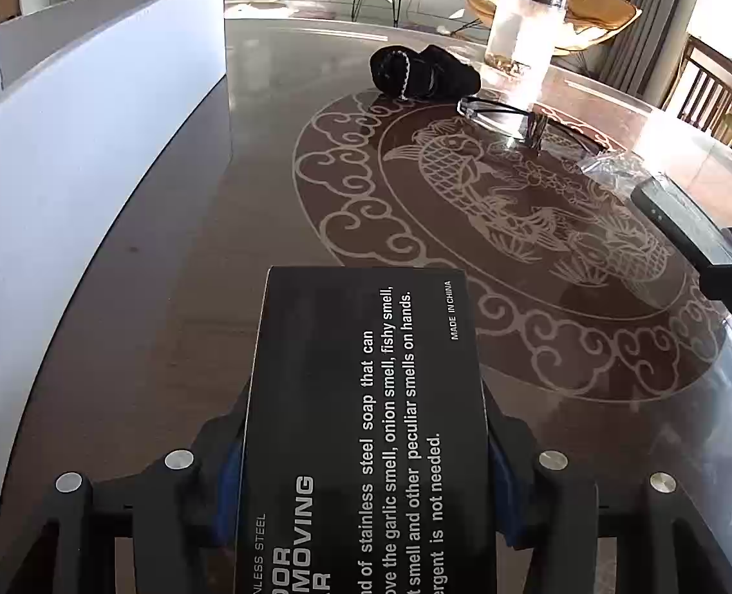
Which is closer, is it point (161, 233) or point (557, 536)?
point (557, 536)

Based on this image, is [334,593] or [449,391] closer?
[334,593]

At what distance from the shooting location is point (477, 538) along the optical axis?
2.81 inches

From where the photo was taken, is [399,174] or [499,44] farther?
[499,44]

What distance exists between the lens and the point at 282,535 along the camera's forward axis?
0.072 m

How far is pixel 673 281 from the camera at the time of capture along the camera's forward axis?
0.681ft

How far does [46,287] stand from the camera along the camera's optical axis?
0.129 meters

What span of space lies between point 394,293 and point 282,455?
0.181 feet

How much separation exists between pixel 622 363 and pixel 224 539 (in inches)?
7.38

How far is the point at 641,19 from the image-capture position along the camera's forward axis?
1.484m

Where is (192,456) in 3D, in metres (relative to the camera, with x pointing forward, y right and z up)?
(0.077, -0.038, -0.036)

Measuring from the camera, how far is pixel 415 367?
0.099 m

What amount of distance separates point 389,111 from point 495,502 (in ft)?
0.928

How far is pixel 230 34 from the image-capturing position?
0.396 meters

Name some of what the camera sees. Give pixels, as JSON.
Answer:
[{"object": "round glass-topped table", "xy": [257, 235]}, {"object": "white box", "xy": [18, 196]}]

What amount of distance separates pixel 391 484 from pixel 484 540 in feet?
0.081

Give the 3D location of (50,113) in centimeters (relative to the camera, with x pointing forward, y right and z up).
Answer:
(10.8, -12.9, 7.3)

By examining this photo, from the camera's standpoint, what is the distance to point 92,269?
0.163 m
